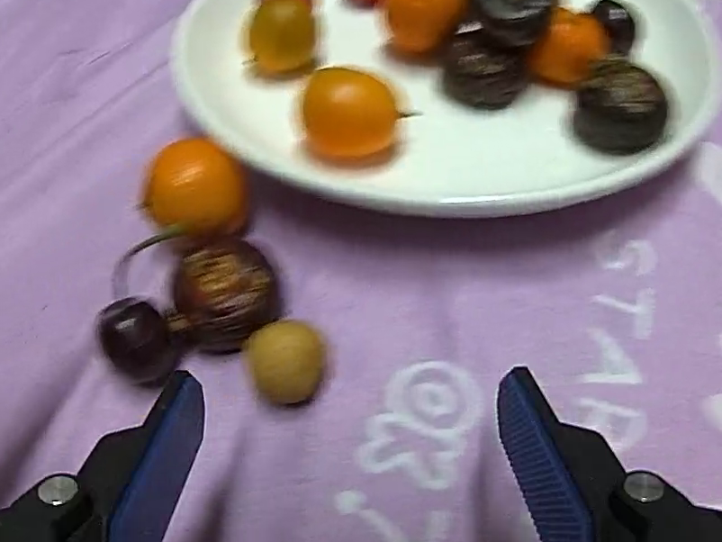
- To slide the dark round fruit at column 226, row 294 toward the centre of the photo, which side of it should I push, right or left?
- left
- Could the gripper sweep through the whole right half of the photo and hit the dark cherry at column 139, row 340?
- no
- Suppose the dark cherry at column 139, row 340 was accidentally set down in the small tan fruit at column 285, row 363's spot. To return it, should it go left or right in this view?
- left
